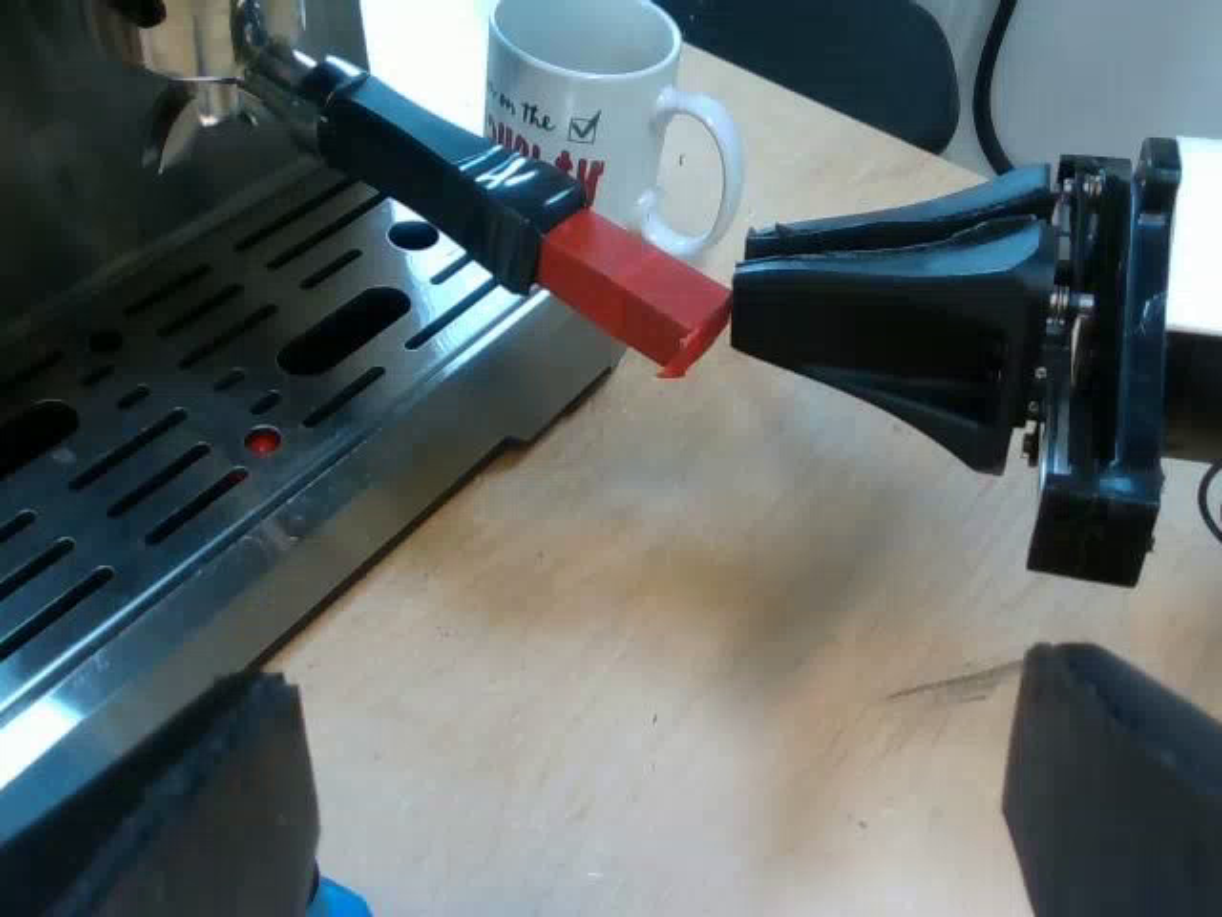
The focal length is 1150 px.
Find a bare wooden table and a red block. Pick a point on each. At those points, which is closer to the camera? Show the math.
Bare wooden table: pixel (726, 631), depth ≈ 40.6 cm
Red block: pixel (629, 285), depth ≈ 27.4 cm
Depths: 27.4 < 40.6
Closer: red block
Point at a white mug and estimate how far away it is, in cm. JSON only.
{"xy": [585, 106], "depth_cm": 46.9}
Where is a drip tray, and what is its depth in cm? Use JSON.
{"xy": [174, 476], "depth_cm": 34.8}
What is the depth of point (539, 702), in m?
0.377
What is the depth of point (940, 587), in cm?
43.4
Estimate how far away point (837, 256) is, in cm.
27.5
